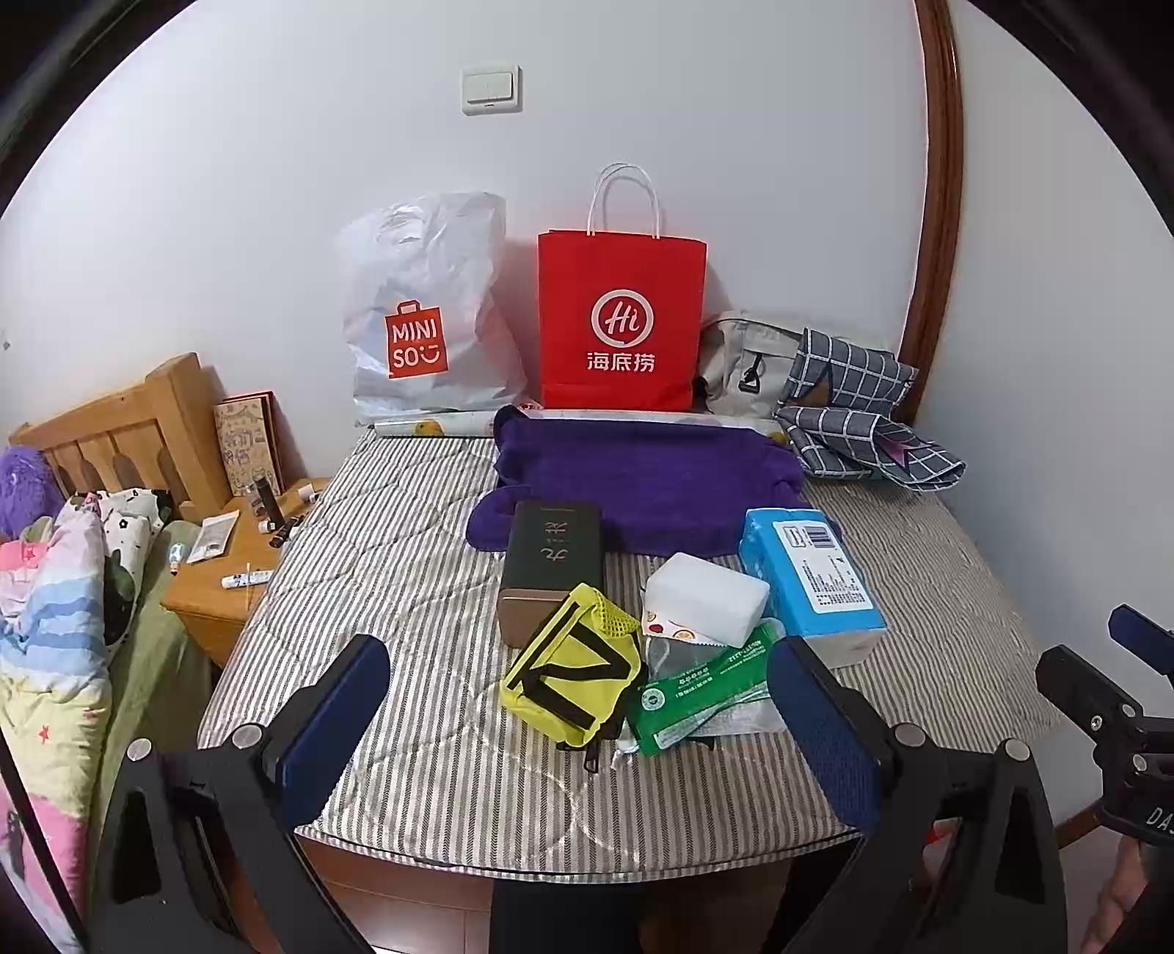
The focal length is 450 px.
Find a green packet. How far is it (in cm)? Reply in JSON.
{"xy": [670, 707], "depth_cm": 29.1}
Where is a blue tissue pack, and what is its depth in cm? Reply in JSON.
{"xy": [821, 597], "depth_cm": 32.5}
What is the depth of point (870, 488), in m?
0.566
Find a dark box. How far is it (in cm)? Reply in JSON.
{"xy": [556, 548], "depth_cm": 36.3}
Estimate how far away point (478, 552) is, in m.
0.448
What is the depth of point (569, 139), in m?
0.507
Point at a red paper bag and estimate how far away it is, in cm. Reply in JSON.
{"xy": [617, 296], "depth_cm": 56.0}
